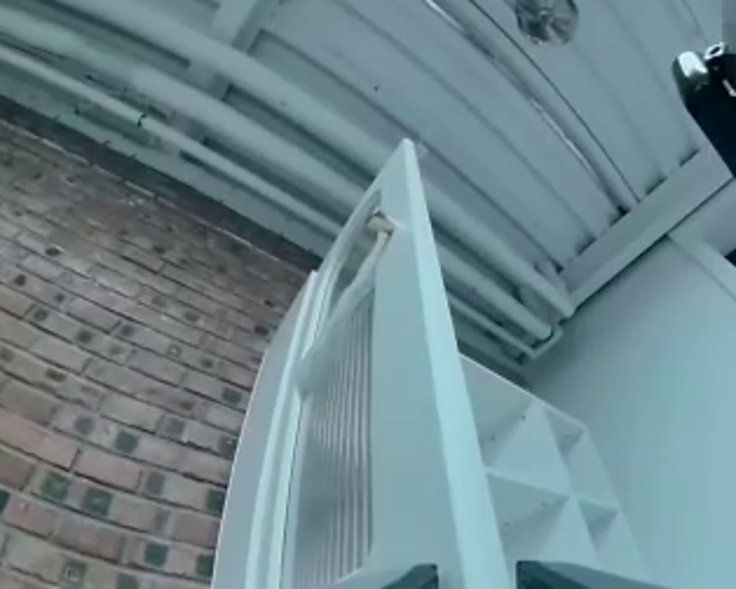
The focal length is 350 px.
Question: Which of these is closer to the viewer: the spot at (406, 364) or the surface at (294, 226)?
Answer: the spot at (406, 364)

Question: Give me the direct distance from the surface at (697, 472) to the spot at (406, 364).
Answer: approximately 133.3 centimetres

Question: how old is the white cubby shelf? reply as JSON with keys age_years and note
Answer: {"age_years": null, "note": "can't tell from a photo"}

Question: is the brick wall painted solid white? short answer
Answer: no, bare brick

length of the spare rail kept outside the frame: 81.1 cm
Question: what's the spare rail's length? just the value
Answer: 81.1 cm

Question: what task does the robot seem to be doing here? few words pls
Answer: maybe opening or closing a white door

